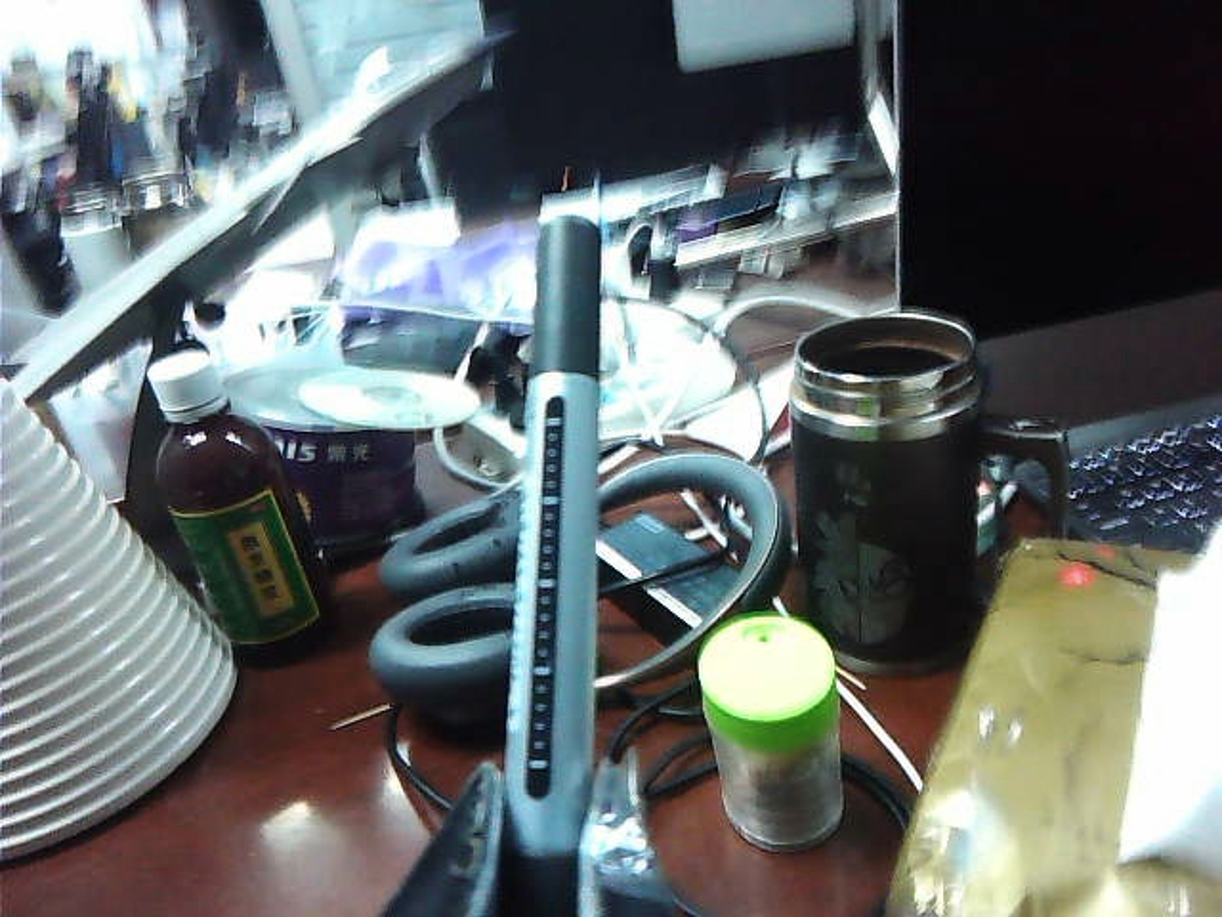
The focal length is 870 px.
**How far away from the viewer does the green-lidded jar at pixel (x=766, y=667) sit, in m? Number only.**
0.317

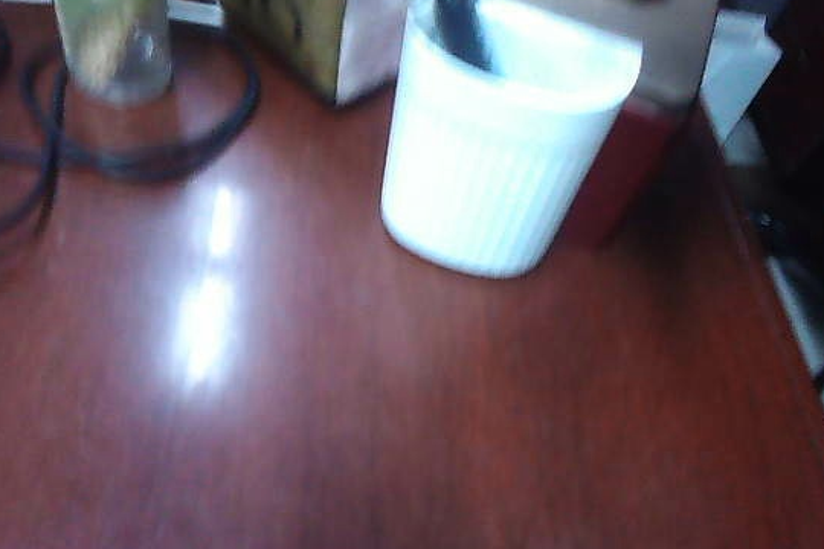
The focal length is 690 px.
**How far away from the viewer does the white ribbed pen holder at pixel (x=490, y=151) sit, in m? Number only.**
0.265

